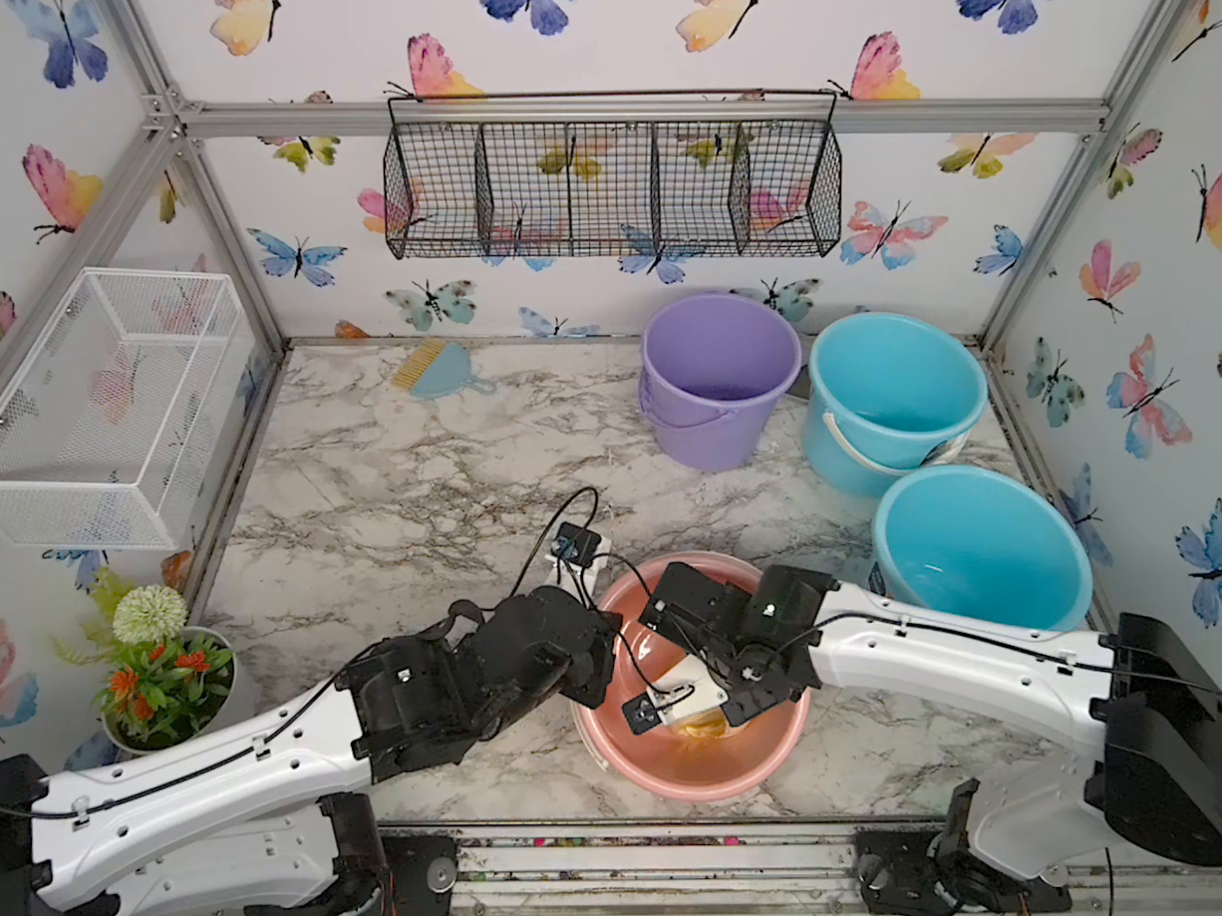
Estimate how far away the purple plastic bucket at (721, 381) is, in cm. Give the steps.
Physical size ≈ 25.7 cm
Edge pixels: (715, 471), (727, 291)
Size in the image = √((727 - 715)² + (471 - 291)²) = 180 px
Focal length ≈ 750 px
Depth = focal length · physical size / size in the image = 750 · 25.7 / 180 = 107.1 cm
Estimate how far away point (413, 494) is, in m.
1.051
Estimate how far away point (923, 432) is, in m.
0.897
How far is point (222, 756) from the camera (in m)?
0.460
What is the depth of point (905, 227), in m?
1.114
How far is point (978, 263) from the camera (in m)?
1.163
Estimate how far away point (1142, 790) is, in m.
0.423
